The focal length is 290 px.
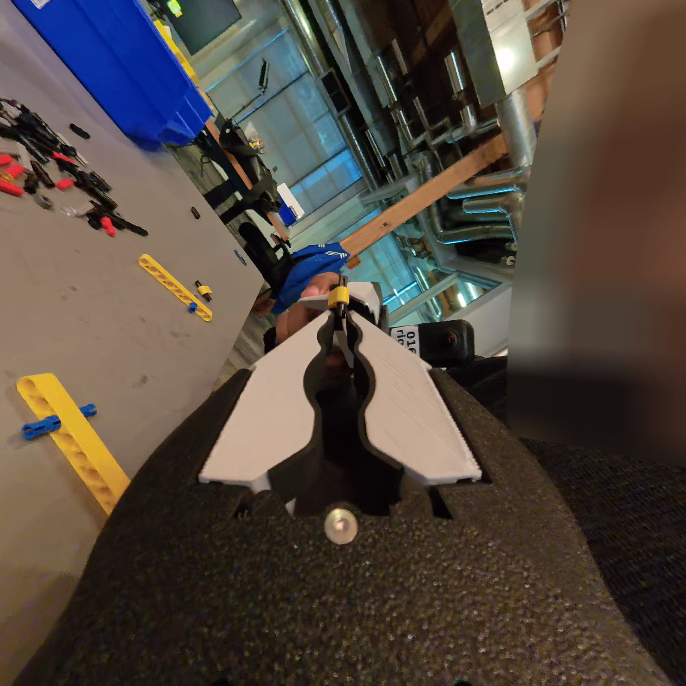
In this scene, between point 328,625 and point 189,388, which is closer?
point 328,625

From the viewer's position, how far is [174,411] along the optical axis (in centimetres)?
16.8

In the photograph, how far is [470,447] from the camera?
70mm

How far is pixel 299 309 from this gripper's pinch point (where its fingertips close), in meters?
0.120

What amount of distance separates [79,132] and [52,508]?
319 millimetres

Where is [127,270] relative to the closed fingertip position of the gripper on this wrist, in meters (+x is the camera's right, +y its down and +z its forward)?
(-0.154, -0.037, 0.053)

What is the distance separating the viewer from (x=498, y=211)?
2701mm

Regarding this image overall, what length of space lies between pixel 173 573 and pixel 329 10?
5.823 m

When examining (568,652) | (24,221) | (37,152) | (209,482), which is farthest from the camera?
(37,152)

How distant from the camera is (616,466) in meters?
0.187

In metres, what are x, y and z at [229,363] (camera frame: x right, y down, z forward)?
(-0.705, 0.126, 1.795)

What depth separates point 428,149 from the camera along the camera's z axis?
3.834m

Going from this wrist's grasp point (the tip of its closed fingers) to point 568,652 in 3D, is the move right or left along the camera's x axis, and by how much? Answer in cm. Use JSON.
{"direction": "right", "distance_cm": 3.1}

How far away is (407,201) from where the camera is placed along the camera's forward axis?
2.763 m

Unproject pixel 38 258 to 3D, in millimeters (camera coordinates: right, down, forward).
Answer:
(-154, -43, 145)

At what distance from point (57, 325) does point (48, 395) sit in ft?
0.150

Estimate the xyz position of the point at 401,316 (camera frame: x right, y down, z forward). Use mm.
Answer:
(861, -398, 4244)

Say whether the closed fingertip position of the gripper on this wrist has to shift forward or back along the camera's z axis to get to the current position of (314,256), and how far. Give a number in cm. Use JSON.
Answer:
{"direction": "forward", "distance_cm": 212.0}

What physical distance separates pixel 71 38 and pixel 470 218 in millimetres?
3851

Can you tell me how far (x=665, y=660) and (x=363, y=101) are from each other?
571.0 cm

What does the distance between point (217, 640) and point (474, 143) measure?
13.374ft

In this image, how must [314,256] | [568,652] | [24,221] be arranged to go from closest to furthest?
1. [568,652]
2. [24,221]
3. [314,256]

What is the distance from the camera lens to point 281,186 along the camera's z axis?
98.06 inches

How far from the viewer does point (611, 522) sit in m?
0.165

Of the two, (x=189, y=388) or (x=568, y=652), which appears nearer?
(x=568, y=652)

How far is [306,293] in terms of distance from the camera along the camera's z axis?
0.230 m

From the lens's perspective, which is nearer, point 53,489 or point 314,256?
point 53,489
